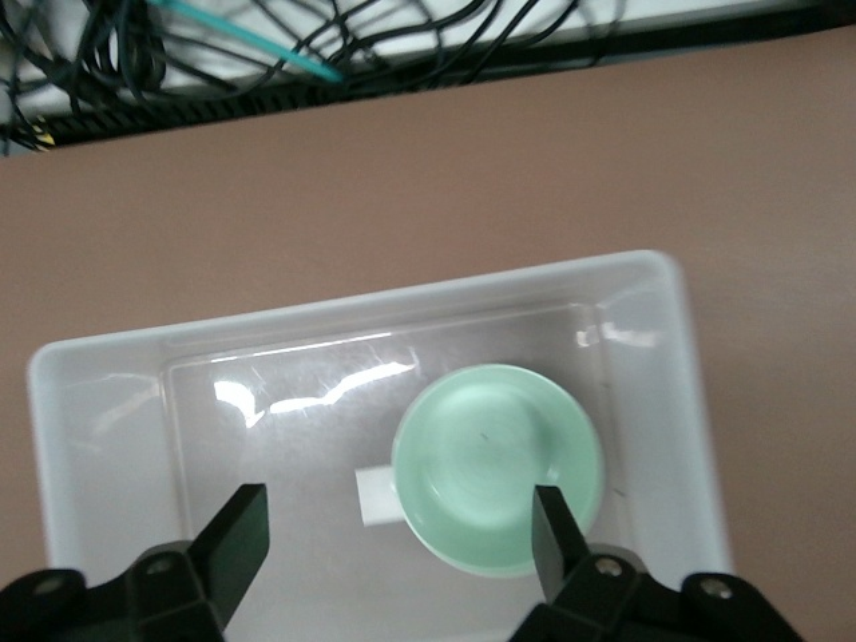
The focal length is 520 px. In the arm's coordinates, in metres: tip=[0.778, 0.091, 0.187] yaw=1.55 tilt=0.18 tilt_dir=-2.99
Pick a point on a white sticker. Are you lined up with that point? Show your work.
White sticker: pixel (376, 496)
Spot straight below the gripper: (426, 445)
Gap right in the image ≈ -0.034 m
Gap up in the image ≈ -0.034 m
Image right, in the arm's axes = (cos(yaw), sin(yaw)) = (cos(1.55), sin(1.55)) = (0.021, 1.000)
Image up, in the arm's axes = (-sin(yaw), cos(yaw)) = (-1.000, 0.021)
Move = gap right × image right + gap up × image up = -0.034 × (0.021, 1.000) + (-0.034) × (-1.000, 0.021) = (0.033, -0.035) m
New position = tip + move = (0.778, 0.091) + (0.033, -0.035) = (0.811, 0.056) m
Distance to move = √(0.033² + (-0.035)²) = 0.048 m
Lined up (within 0.02 m)? 0.048 ≥ 0.02, so no
